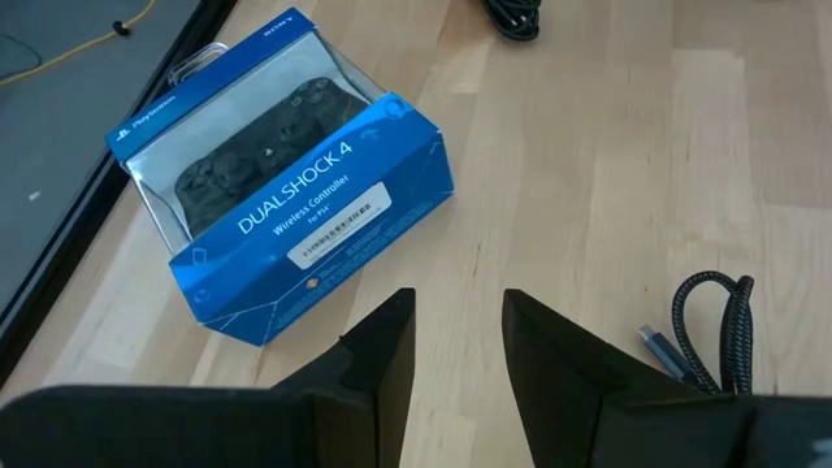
Prompt: am I lined up on the blue box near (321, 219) to within 35 millimeters
Reply YES or NO.
Response: NO

Prompt: the depth at the blue box?
Response: About 234 millimeters

